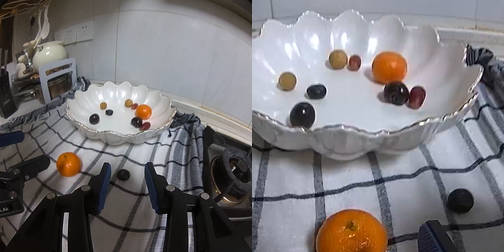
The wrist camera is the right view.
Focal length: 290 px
Find how much deeper pixel x=290, y=102 is than pixel x=460, y=232 in this image. Tell me briefly.
10.9 centimetres, approximately.

Find how much deeper pixel x=338, y=71 is than pixel x=264, y=128 in this image. Tell me briefly.
18.0 centimetres, approximately.

Find how much deeper pixel x=434, y=113 is than pixel x=327, y=204 in this image. Tell me briefly.
8.8 centimetres, approximately.

Does pixel x=344, y=154 lie beyond 11 centimetres of the camera? (yes/no)
Yes.

